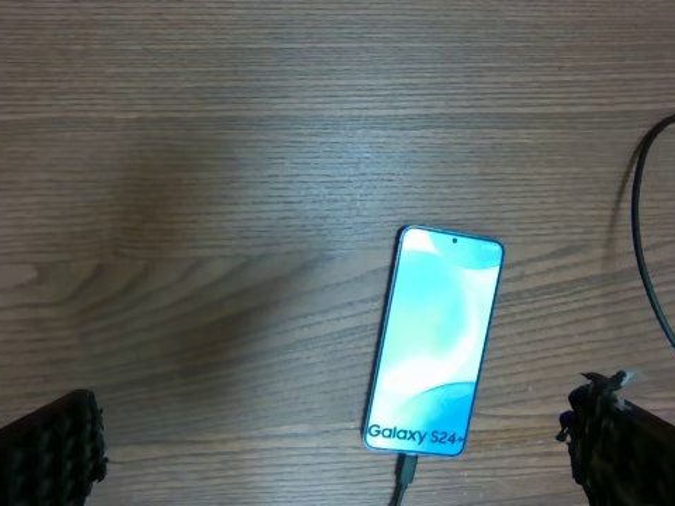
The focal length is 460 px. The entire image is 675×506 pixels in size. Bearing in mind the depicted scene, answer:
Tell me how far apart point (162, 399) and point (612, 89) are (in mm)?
379

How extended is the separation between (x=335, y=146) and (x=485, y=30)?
130 mm

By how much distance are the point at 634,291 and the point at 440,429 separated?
180 millimetres

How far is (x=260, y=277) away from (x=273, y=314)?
2.6cm

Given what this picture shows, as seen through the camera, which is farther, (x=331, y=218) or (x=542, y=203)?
(x=542, y=203)

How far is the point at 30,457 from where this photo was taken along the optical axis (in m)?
0.069

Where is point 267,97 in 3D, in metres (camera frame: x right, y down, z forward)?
(-0.045, -0.099, 0.290)

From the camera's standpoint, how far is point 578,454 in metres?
0.094

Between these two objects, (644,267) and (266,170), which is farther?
(644,267)

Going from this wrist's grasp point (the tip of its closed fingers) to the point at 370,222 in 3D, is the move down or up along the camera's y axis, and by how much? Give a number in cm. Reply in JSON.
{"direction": "up", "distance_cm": 5.4}

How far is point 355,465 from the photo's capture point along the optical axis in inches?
12.84

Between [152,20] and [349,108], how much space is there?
5.21 inches

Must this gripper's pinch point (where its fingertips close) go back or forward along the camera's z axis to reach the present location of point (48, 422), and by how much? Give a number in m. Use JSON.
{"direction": "back", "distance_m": 0.022}

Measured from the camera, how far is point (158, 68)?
278mm

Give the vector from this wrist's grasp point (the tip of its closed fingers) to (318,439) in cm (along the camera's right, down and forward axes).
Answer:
(-1.0, 9.7, 22.4)

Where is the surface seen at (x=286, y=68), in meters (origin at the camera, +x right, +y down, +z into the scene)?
(-0.033, -0.118, 0.290)

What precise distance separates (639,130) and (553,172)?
7.3cm

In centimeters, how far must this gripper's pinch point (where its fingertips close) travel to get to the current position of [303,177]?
22.1

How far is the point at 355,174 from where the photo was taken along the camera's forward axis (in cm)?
30.5

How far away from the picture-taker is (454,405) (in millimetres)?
324

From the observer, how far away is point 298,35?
0.290 metres

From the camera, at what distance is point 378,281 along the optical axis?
315 mm

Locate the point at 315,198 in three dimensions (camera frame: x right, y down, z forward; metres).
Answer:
(-0.015, -0.036, 0.302)

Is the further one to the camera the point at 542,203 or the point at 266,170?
the point at 542,203

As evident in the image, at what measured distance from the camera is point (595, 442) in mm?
88
